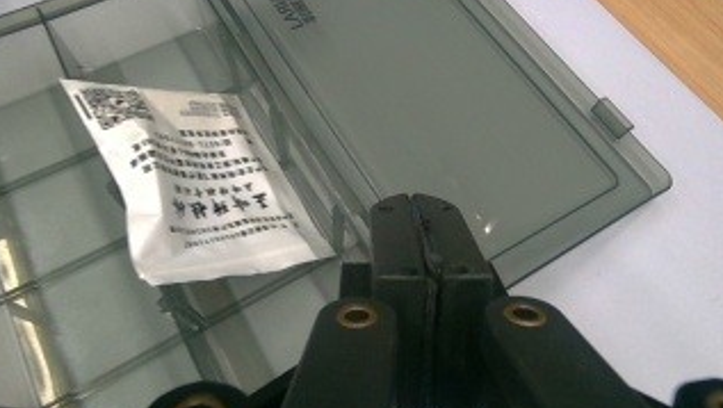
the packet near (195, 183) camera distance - 19 centimeters
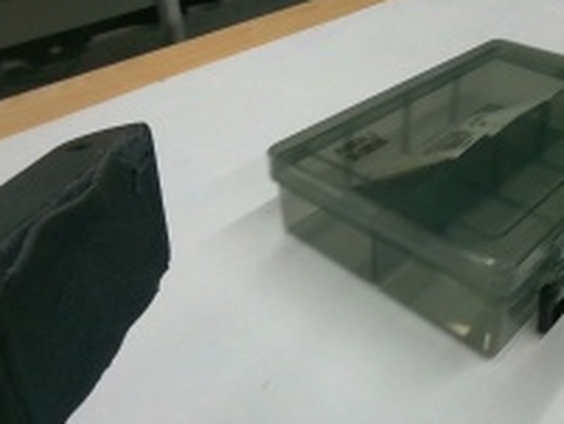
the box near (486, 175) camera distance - 31 centimeters
